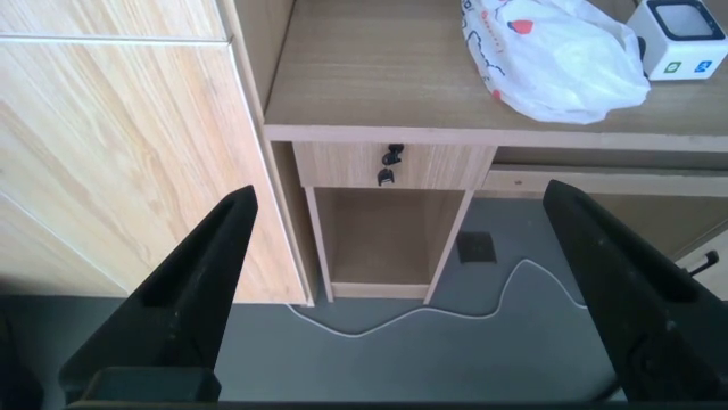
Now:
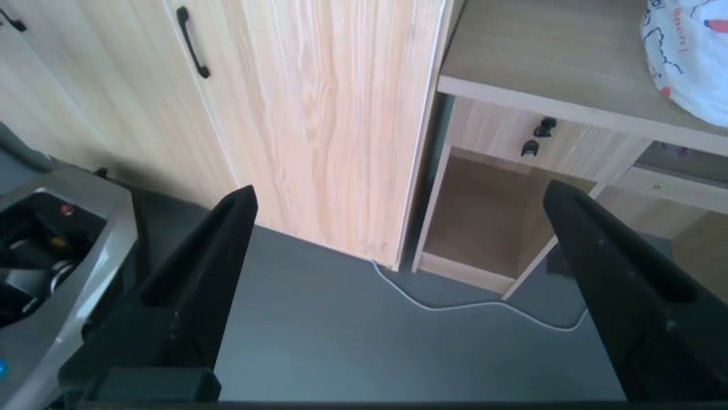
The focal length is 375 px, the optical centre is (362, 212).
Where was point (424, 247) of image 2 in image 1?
[331, 279]
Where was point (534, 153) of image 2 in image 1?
[391, 179]
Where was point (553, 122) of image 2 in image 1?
[399, 147]
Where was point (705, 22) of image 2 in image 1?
[508, 24]
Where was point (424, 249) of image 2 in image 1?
[332, 280]
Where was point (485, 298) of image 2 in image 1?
[408, 308]
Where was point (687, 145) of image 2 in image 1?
[528, 144]
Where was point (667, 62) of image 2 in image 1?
[489, 65]
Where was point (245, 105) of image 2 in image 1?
[63, 192]
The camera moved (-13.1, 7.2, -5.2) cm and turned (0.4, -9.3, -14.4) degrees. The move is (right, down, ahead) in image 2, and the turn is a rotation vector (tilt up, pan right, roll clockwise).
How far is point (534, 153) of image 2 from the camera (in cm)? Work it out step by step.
Match in image 1: (391, 179)
Lens distortion: small
With the camera's turn undone = (391, 179) rotated by (-0.4, 9.3, 14.4) degrees = (460, 197)
Shift in x = 460 − 534 = -74 px
Pixels from centre = 460 − 362 = 98 px
Depth = (focal length × move right − pixels from centre × move ahead) / shift = (375 × (-13.1) − 98 × (-5.2)) / (-74) = (-4912.5 − (-509.6)) / (-74) = -4402.9 / (-74) = 59.5 cm
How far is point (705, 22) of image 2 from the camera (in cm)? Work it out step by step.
Match in image 1: (508, 24)
Lens distortion: small
With the camera's turn undone = (508, 24) rotated by (-0.4, 9.3, 14.4) degrees = (630, 64)
Shift in x = 630 − 705 = -75 px
Pixels from centre = 630 − 362 = 268 px
Depth = (focal length × move right − pixels from centre × move ahead) / shift = (375 × (-13.1) − 268 × (-5.2)) / (-75) = (-4912.5 − (-1393.6)) / (-75) = -3518.9 / (-75) = 46.9 cm
